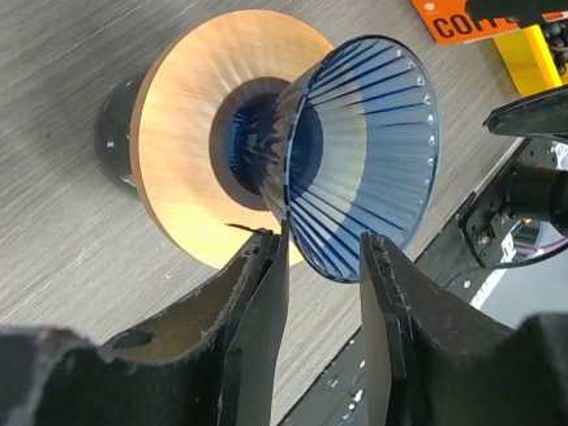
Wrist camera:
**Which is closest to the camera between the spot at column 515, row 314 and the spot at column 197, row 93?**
the spot at column 197, row 93

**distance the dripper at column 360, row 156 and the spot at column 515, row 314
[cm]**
~51.6 cm

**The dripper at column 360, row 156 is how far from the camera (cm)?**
~23.4 cm

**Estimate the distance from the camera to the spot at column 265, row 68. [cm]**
~22.5 cm

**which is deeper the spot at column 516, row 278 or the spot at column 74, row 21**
the spot at column 516, row 278

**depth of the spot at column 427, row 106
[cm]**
~21.1 cm

